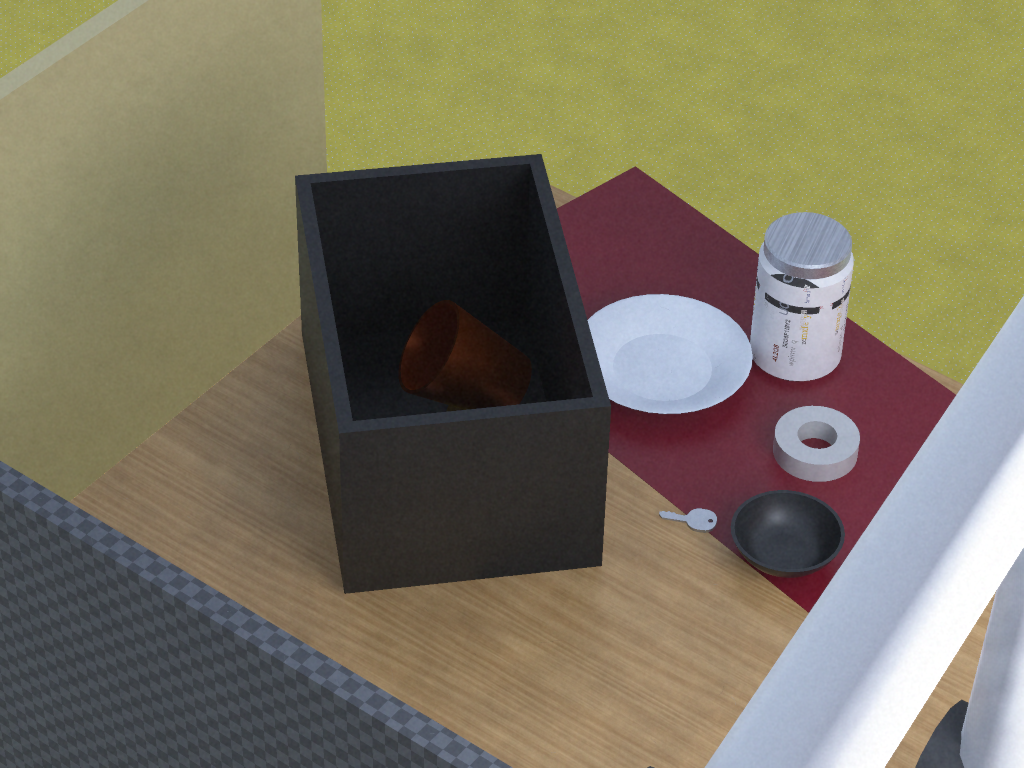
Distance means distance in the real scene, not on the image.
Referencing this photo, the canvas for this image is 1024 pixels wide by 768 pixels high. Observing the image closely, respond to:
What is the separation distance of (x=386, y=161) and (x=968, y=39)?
905mm

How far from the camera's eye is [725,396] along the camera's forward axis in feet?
7.464

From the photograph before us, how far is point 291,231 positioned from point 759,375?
23.11 inches

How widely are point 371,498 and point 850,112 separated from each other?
81.73 inches

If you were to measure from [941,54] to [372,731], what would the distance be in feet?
8.622

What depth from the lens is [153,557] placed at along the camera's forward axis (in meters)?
1.760

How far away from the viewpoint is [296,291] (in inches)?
108.90

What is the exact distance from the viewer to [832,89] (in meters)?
4.043

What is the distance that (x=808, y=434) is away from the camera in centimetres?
226.7

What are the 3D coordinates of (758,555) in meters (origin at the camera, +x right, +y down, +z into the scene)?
(0.191, 0.133, 2.167)

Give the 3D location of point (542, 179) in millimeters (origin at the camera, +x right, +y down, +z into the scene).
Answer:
(24, -163, 2238)

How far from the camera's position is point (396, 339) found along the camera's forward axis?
2344mm

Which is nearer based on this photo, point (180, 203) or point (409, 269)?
point (409, 269)

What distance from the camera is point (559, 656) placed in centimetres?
209.3

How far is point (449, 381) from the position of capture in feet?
7.140

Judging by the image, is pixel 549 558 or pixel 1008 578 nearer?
pixel 1008 578

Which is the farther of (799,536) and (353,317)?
(353,317)
